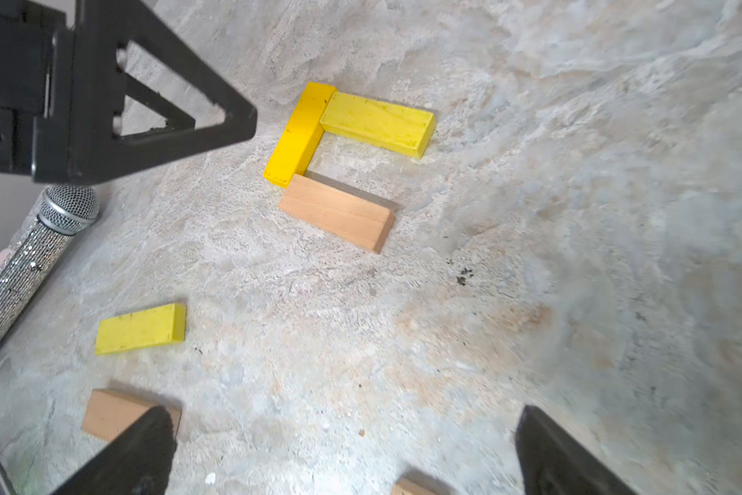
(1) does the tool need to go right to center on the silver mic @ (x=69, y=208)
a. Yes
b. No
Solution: b. No
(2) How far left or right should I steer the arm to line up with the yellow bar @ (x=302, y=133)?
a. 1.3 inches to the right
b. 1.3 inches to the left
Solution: b. 1.3 inches to the left
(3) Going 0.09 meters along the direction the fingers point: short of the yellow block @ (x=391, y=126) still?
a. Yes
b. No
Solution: a. Yes
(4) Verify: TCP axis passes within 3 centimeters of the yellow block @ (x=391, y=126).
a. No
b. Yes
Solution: a. No
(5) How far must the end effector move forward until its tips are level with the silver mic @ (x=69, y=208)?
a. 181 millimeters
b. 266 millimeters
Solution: b. 266 millimeters
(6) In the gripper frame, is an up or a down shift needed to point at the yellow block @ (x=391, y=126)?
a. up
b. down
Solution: a. up
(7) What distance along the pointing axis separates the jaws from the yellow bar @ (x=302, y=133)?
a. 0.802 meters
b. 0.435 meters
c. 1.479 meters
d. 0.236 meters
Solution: d. 0.236 meters
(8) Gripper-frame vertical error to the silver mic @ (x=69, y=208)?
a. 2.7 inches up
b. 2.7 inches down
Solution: b. 2.7 inches down
